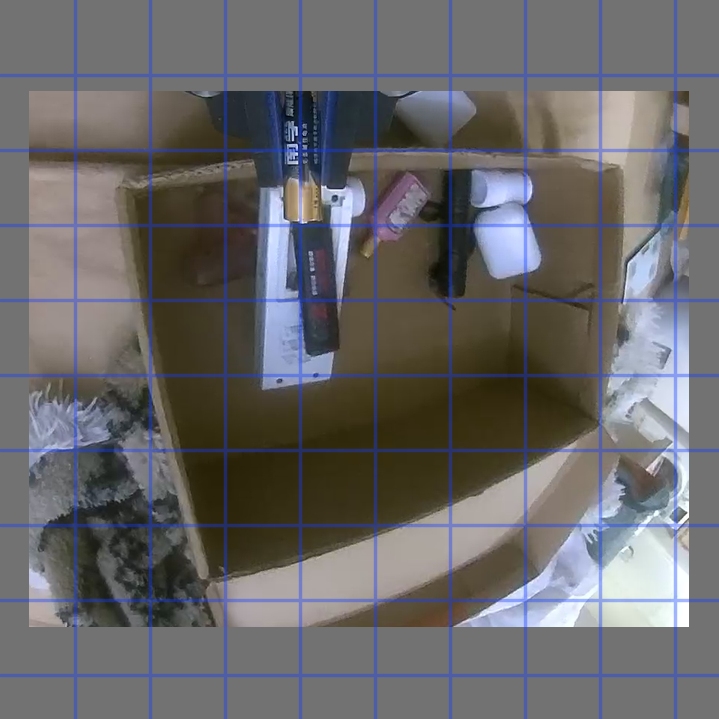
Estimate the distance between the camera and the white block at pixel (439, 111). 233 millimeters
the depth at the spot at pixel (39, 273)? 201 millimeters
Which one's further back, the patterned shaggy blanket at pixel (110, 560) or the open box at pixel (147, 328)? the patterned shaggy blanket
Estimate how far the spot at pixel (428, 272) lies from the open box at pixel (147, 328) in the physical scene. 208 millimeters
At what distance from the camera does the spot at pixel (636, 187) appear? 1222 millimeters
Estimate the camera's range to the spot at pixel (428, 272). 312 millimeters
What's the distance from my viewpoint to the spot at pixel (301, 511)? 243 millimeters
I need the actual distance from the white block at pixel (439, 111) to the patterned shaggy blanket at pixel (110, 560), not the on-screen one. 362 millimeters
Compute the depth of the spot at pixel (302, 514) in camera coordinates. 241 millimeters
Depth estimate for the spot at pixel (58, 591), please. 249 millimeters
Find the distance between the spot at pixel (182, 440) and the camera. 269 millimeters
